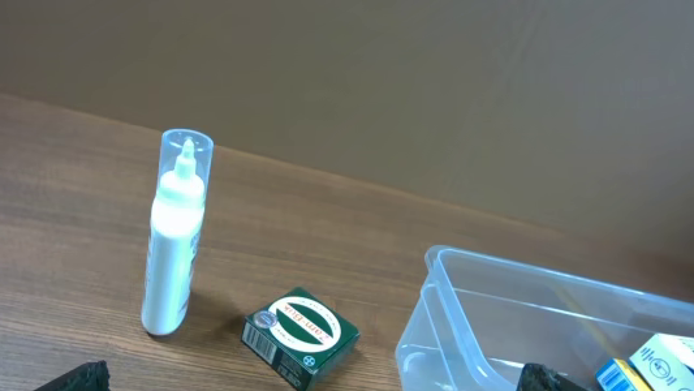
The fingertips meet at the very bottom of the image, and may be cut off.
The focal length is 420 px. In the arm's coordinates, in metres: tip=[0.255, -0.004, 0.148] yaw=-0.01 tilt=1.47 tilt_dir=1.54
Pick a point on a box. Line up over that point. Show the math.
Box: pixel (669, 368)
Spot straight below the gripper: below the image
Gap right in the image ~ 0.314 m
Gap up in the image ~ 0.160 m
Image right, in the arm's axes = (cos(yaw), sin(yaw)) = (cos(-0.01), sin(-0.01)) = (1.000, -0.010)
Image up, in the arm's axes = (-sin(yaw), cos(yaw)) = (0.010, 1.000)
Move = gap right * image right + gap up * image up = 0.314 * (1.000, -0.010) + 0.160 * (0.010, 1.000) = (0.316, 0.157) m
Target = tip + move = (0.255, -0.004) + (0.316, 0.157) = (0.571, 0.153) m
Distance to move = sqrt(0.316**2 + 0.157**2) = 0.353 m
Already lined up (within 0.02 m)? 0.353 >= 0.02, so no
